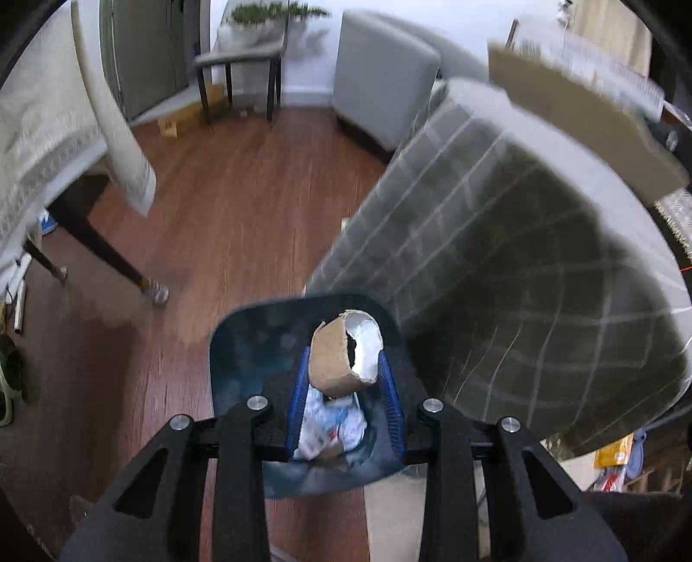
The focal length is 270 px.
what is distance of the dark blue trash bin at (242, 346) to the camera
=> 34.7 cm
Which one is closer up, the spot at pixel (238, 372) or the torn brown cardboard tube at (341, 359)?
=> the torn brown cardboard tube at (341, 359)
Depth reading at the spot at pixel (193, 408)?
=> 45.6 cm
